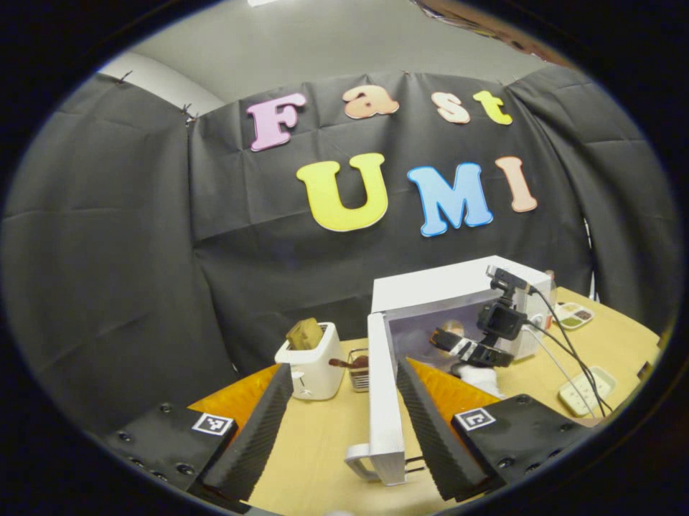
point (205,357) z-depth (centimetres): 70.2
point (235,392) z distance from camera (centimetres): 9.2
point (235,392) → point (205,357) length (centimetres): 86.1
